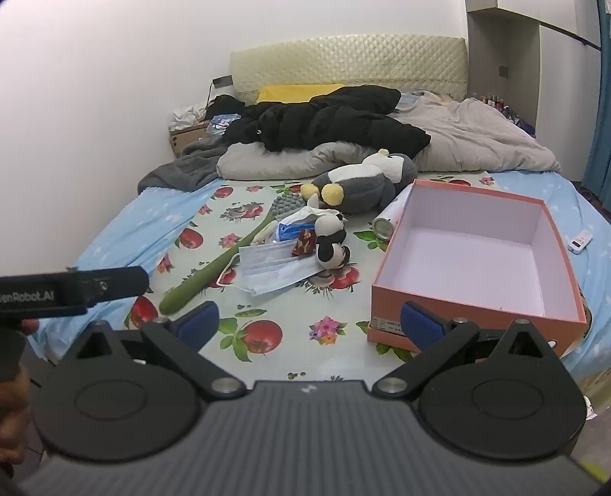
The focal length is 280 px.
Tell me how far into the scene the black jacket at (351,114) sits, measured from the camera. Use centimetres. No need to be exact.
Approx. 83 centimetres.
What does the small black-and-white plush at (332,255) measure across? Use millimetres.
Approx. 56 millimetres.
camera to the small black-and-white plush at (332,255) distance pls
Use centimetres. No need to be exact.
Approx. 50 centimetres.
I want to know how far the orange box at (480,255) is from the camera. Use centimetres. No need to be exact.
Approx. 51 centimetres.
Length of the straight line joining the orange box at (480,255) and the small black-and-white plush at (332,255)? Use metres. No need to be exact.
Approx. 0.31 metres.
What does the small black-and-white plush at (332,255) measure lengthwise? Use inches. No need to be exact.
Approx. 4 inches.
